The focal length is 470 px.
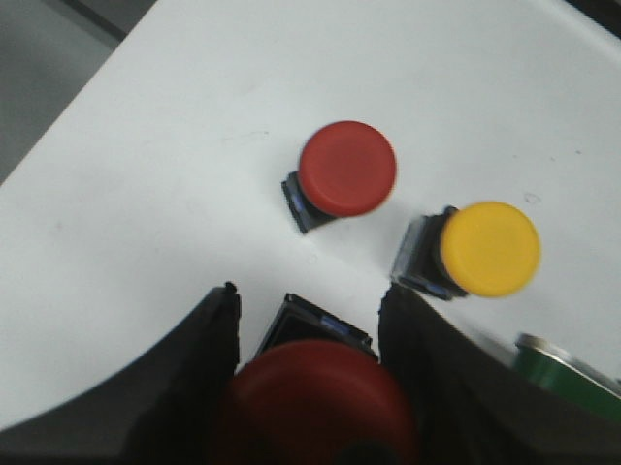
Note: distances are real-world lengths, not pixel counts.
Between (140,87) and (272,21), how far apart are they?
0.079m

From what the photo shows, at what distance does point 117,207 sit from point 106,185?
0.013 metres

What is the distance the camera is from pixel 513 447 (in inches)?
2.44

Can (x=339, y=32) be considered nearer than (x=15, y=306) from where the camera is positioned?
No

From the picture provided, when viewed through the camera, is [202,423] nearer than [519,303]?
Yes

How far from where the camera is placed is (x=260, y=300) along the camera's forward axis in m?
0.239

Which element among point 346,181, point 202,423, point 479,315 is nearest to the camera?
point 202,423

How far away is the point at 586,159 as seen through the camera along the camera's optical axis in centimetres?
27.1

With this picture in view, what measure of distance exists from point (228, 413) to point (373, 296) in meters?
0.158

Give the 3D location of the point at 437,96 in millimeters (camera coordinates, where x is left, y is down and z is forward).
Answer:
(-70, -64, 266)

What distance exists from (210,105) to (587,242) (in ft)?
0.714

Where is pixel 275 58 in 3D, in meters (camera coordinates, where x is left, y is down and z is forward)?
(0.020, -0.083, 0.259)

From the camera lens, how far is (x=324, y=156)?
17.7 cm

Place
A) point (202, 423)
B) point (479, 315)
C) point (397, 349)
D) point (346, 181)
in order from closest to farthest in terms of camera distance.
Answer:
1. point (202, 423)
2. point (397, 349)
3. point (346, 181)
4. point (479, 315)

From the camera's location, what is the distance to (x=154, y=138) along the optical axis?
24.3cm

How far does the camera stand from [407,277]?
0.225 metres

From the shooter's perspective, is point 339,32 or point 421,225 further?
point 339,32

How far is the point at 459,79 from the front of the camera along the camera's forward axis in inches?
10.61

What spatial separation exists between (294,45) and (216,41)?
4.2cm

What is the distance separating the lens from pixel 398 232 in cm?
25.3

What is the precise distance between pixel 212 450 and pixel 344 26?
0.232 meters

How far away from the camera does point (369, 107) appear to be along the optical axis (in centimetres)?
26.1

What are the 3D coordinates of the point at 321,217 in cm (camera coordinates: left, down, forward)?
(-0.5, 0.3, 21.0)
